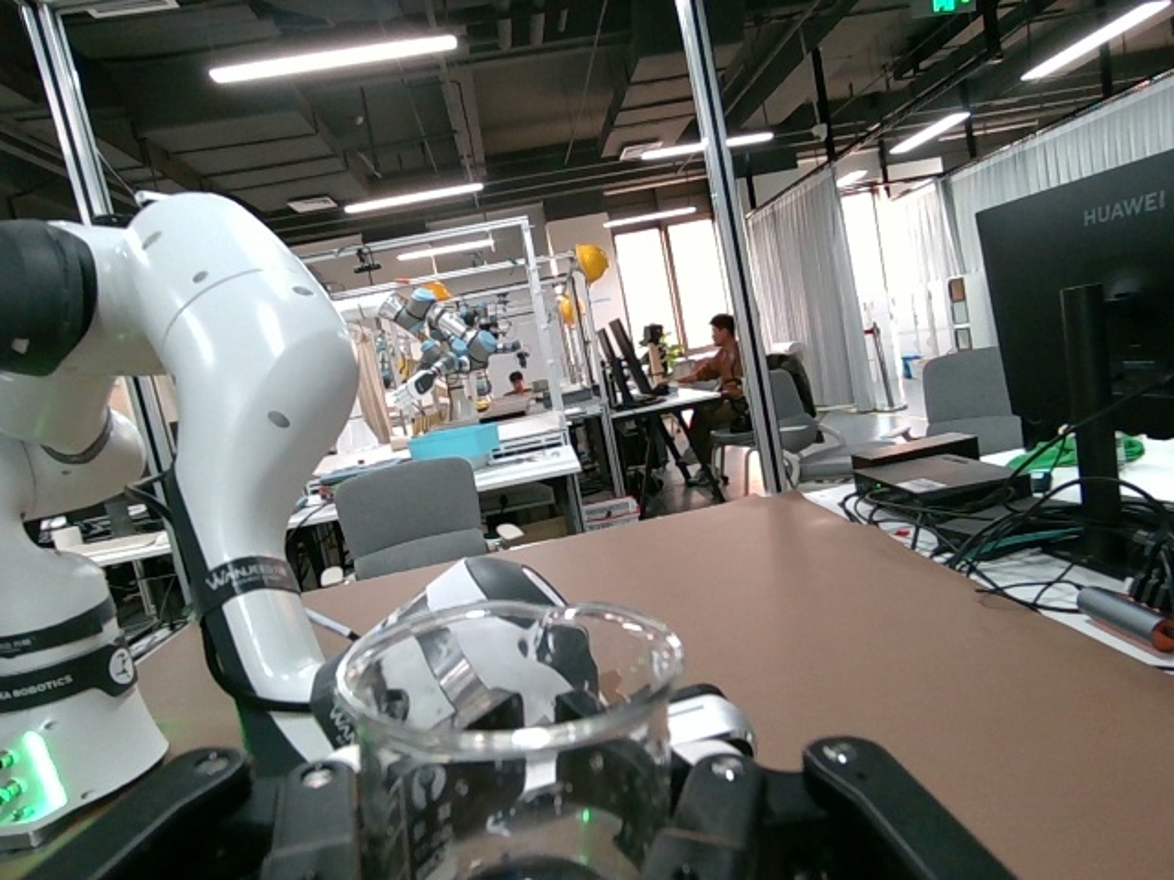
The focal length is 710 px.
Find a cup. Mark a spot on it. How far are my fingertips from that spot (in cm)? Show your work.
Where the fingertips would meet: at (544, 701), depth ≈ 16.4 cm
Cup: at (470, 692), depth ≈ 13.6 cm
Forward = object depth - fingertip depth = 13.6 - 16.4 = -2.8 cm
Right of the fingertips ≈ -1.2 cm
Down from the fingertips ≈ -1.2 cm
Straight-line distance = √(forward² + right² + down²) = √((-2.8)² + (-1.2)² + (-1.2)²) = 3.3 cm
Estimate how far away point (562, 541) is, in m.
1.380
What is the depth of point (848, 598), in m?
0.859
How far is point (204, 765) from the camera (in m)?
0.106
